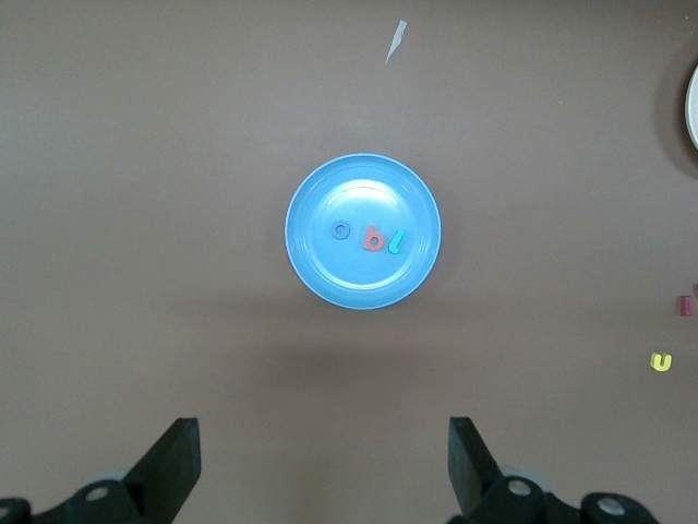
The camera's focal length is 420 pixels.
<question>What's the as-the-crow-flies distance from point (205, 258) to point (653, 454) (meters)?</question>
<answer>about 0.690 metres</answer>
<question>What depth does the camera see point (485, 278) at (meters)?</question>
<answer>about 0.568 metres</answer>
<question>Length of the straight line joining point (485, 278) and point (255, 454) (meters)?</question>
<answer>about 0.405 metres</answer>
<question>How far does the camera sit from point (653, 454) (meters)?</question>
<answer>about 0.603 metres</answer>
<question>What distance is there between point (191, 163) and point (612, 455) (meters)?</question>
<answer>about 0.712 metres</answer>
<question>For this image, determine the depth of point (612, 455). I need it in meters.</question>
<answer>about 0.602 metres</answer>
